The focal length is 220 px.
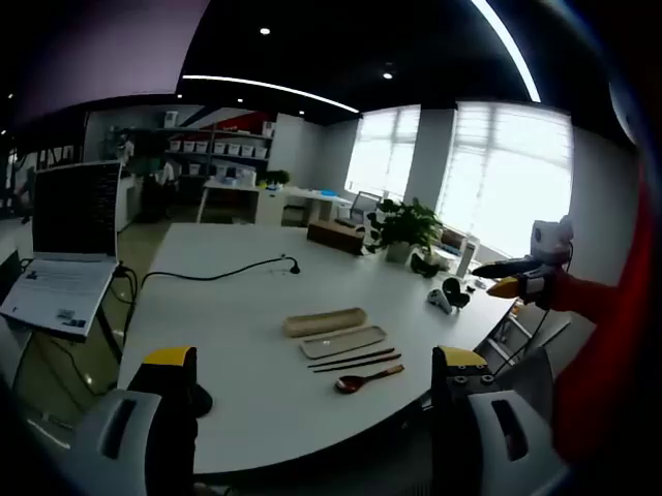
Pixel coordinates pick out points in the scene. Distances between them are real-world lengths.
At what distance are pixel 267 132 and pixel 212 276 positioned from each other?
6.043m

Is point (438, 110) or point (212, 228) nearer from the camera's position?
point (212, 228)

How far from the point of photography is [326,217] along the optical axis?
4045mm

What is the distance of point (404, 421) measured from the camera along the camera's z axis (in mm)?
323

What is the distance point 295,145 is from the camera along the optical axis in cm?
591.1

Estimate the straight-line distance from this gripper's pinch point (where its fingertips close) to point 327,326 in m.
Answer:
0.445

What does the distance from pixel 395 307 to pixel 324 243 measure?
62.6cm

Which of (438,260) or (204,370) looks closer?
(204,370)

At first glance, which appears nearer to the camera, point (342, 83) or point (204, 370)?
point (204, 370)

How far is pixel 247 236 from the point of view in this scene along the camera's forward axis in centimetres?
108.5

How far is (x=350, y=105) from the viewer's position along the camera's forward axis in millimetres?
4437

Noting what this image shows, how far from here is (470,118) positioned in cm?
223.1

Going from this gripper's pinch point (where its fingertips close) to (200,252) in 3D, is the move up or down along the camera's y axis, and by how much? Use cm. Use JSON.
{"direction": "up", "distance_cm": 4.4}

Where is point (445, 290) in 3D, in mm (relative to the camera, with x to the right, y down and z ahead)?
(529, 176, 853)

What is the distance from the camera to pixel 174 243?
0.808 m

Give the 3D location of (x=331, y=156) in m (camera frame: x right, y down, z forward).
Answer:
(0.167, -2.646, 5.735)

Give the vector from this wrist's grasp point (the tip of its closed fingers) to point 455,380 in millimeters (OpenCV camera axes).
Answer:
(56, 3, -58)

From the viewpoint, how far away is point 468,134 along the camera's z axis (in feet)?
7.612

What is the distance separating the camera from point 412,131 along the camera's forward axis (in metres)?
3.352

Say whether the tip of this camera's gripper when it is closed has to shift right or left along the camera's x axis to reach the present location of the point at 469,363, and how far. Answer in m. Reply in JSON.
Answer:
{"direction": "right", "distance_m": 0.071}

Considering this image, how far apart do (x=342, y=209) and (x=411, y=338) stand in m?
3.526

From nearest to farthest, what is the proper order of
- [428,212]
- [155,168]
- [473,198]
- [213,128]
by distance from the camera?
[428,212], [473,198], [155,168], [213,128]

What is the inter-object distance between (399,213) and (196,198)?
5.677 m

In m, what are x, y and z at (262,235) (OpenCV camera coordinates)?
(-0.342, -0.086, 1.149)

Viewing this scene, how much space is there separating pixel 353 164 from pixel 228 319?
5.032m

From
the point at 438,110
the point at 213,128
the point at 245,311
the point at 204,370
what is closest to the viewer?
the point at 204,370

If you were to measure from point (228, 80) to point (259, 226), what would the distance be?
4009mm
